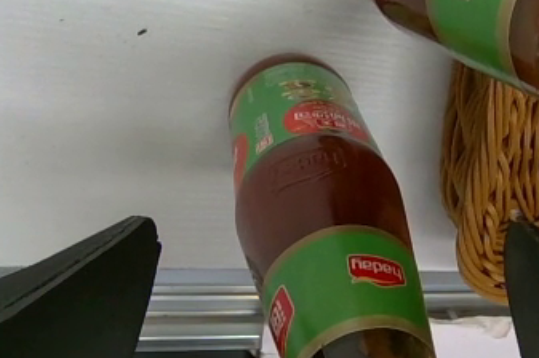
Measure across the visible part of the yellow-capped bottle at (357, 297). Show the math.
Real span ~ 3.8 cm
Edges: (268, 322), (419, 281)
Span in the image = sqrt((419 - 268)**2 + (322 - 281)**2) = 156 px
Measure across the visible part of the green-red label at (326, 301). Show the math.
Real span ~ 3.8 cm
Edges: (268, 318), (418, 276)
Span in the image = sqrt((418 - 268)**2 + (318 - 276)**2) = 156 px
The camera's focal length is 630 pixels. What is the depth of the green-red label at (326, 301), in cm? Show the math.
Distance = focal length * real span / span in the image = 630 * 3.8 / 156 = 15.3 cm
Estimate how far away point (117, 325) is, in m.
0.127
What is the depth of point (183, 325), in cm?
32.4
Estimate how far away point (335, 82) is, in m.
0.249
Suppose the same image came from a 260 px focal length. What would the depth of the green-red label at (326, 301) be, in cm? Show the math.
Distance = focal length * real span / span in the image = 260 * 3.8 / 156 = 6.3 cm
